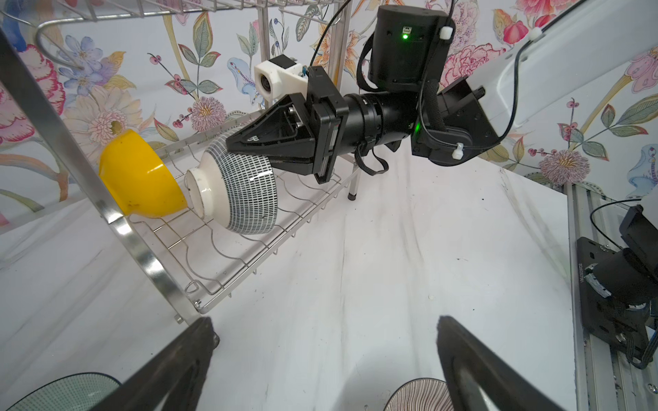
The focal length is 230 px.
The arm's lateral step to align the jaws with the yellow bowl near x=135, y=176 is 206mm to the left.
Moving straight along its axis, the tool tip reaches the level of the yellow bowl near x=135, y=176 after 180mm.
